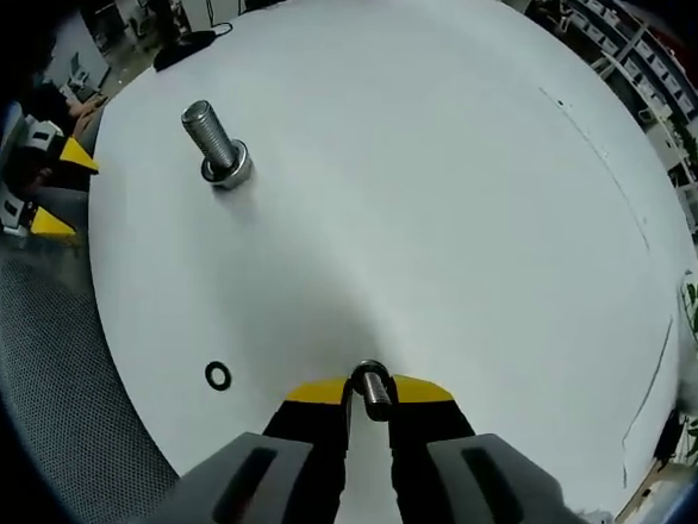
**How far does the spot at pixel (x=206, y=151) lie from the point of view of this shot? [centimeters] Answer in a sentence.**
Seen from the camera, the spot at pixel (x=206, y=151) lies at a depth of 13cm.

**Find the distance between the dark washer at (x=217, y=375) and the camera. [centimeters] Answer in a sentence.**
The dark washer at (x=217, y=375) appears at a camera distance of 13cm.

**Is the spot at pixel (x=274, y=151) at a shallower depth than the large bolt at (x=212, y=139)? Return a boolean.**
false

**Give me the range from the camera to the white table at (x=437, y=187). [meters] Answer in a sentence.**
The white table at (x=437, y=187) lies at roughly 0.16m from the camera.

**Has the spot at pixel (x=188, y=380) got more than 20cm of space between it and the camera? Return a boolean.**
false

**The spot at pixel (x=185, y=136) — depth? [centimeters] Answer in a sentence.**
Relative to the camera, the spot at pixel (x=185, y=136) sits at a depth of 18cm.

